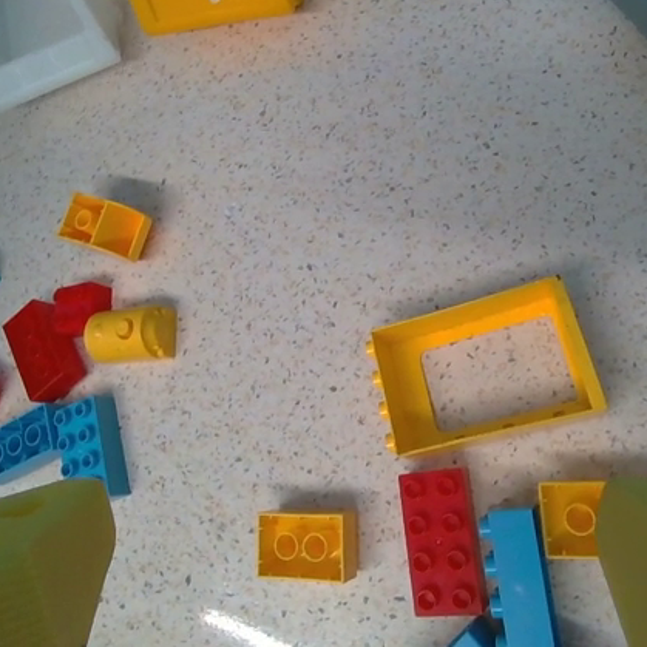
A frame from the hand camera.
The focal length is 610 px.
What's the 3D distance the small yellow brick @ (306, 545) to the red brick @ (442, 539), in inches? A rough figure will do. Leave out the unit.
3
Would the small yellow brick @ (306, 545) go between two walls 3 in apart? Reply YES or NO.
YES
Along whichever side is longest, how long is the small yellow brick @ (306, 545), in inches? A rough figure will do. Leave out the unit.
2
